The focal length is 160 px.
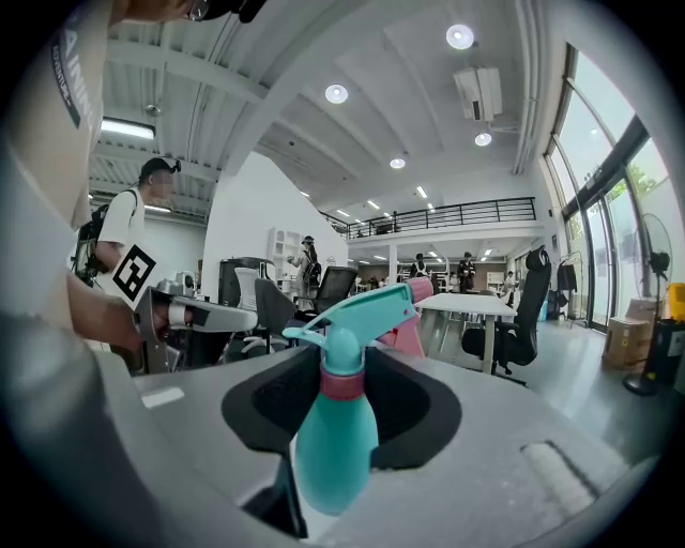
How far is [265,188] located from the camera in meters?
3.10

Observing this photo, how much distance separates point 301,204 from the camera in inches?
152.89

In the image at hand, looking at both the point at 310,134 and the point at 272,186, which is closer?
the point at 272,186

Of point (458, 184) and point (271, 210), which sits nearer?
point (271, 210)

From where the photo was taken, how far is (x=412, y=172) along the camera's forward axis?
5398 mm

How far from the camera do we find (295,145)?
194.88 inches

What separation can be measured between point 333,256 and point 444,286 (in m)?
3.69

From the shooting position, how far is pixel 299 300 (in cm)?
164.3

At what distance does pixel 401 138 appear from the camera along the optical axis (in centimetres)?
438.0

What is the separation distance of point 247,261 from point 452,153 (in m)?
6.86

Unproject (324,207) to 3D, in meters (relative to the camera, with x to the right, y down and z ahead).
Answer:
(-0.851, -3.174, 7.859)

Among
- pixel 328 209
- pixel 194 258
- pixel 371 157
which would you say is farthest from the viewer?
pixel 328 209

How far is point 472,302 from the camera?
3.039 feet

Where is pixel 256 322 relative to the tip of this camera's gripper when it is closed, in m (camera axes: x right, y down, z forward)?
(-0.100, 0.013, 0.078)

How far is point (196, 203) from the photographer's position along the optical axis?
3045mm

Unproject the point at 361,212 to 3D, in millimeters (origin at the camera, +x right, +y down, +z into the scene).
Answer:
(1059, -3121, 8490)

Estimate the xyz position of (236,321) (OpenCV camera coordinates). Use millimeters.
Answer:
(-125, 61, 167)

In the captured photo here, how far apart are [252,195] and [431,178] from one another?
5.88m

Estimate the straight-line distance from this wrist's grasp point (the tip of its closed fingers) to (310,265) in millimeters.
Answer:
2565

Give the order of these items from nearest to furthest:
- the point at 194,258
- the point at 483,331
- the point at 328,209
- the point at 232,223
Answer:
1. the point at 483,331
2. the point at 232,223
3. the point at 194,258
4. the point at 328,209

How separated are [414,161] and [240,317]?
23.340ft

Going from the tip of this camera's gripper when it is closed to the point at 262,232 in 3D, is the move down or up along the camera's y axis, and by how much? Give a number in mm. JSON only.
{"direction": "up", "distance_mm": 823}

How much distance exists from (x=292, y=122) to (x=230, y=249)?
4796mm

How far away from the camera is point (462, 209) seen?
4.52 m

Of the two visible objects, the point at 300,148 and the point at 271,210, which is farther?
the point at 300,148

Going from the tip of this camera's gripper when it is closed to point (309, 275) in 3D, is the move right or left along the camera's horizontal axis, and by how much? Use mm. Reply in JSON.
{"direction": "left", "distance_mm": 503}

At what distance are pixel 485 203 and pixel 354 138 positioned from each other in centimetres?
488.0
